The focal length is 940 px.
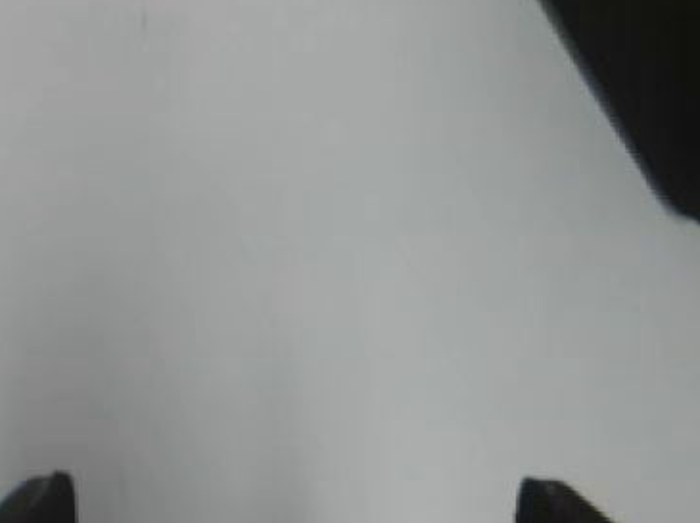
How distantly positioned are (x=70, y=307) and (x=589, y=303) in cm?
19.6

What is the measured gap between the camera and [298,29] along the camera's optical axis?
39.1cm

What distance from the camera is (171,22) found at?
1.269 ft

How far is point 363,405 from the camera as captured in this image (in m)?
0.347

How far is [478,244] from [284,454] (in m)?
0.110

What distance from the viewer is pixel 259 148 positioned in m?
0.375

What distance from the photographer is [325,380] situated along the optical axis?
0.349m

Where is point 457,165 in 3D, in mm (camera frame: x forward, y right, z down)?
(378, 42, -38)

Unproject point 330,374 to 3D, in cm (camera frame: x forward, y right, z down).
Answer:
(35.0, -0.7, 4.2)

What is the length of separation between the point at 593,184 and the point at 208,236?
0.151 meters

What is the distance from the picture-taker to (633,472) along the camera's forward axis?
0.347m

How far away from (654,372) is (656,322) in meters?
0.019

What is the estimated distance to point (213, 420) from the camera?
0.342 m

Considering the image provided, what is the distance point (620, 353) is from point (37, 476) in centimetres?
21.9

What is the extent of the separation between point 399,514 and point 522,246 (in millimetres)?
112

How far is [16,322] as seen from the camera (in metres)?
0.345

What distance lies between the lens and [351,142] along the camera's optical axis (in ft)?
1.242

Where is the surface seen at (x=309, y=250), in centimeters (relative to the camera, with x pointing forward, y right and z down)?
(36.4, -1.6, -0.4)
